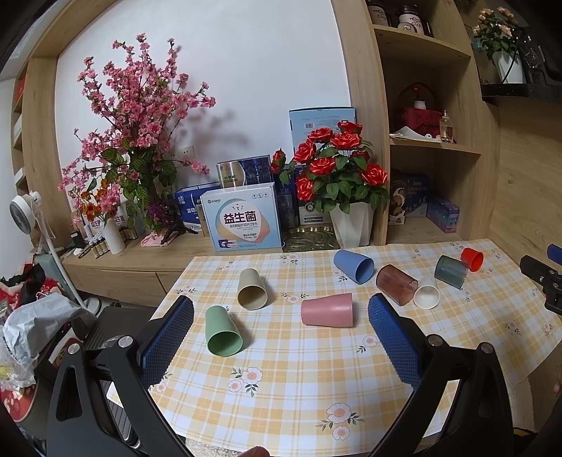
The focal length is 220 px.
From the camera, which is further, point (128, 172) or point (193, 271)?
point (128, 172)

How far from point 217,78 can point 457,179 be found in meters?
1.143

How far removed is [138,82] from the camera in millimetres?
606

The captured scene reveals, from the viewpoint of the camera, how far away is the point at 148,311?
708 millimetres

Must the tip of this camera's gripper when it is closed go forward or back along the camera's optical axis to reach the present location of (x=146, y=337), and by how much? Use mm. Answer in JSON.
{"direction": "back", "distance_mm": 59}

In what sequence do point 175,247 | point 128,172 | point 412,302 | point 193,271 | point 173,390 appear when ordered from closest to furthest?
point 173,390 → point 412,302 → point 193,271 → point 128,172 → point 175,247

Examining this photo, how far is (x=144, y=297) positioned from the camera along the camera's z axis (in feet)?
2.879

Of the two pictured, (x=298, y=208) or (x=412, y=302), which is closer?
(x=412, y=302)

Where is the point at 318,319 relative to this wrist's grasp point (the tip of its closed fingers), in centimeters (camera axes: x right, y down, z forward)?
(7.7, 13.6, 27.2)

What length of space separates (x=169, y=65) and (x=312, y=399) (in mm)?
1342

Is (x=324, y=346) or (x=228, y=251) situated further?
(x=228, y=251)

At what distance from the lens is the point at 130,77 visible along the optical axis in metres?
0.557

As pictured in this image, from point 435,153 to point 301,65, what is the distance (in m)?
0.740

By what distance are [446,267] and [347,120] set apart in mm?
647

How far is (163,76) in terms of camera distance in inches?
29.41

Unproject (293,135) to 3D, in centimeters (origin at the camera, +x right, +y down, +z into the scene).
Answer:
(5.4, -39.7, 81.0)

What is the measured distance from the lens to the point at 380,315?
98 millimetres

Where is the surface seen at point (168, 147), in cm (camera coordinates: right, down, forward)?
(-49.5, -38.0, 81.3)

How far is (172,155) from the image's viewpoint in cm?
96.7

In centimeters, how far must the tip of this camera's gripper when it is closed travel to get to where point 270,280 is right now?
47.4

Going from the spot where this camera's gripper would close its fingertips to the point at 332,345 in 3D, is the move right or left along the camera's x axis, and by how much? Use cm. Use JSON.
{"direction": "right", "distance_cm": 10.4}

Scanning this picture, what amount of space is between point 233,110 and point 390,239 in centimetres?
86.1

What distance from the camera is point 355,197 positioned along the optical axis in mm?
562

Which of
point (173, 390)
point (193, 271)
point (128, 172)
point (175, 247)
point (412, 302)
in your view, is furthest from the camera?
point (175, 247)

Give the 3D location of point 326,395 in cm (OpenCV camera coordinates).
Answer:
(7.8, 26.9, 28.0)

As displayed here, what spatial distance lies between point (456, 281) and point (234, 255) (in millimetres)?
701

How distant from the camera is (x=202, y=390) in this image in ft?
0.990
